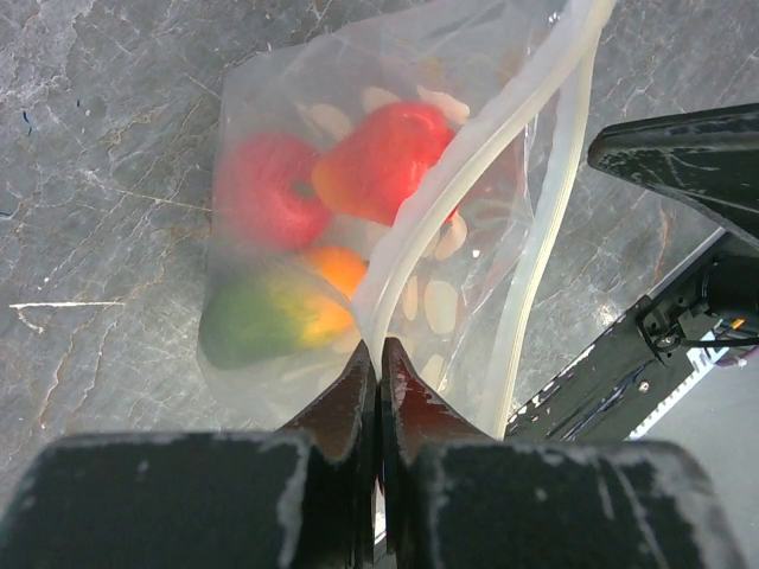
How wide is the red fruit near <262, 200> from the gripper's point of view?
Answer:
That'd be about 69 mm.
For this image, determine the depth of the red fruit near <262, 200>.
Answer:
336 mm from the camera.
